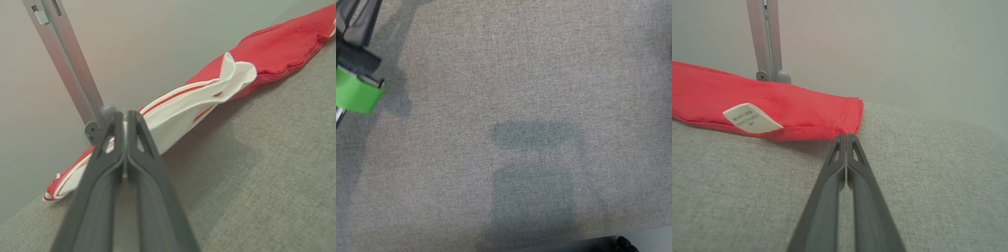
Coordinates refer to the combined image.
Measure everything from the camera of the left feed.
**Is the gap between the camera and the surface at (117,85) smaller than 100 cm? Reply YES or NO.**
YES

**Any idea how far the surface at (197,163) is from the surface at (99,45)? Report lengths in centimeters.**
40.6 cm

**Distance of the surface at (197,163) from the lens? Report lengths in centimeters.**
22.3 cm

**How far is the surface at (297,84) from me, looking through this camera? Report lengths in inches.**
11.1 in

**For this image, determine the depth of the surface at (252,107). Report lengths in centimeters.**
26.7 cm

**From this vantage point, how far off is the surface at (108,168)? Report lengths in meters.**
0.076 m

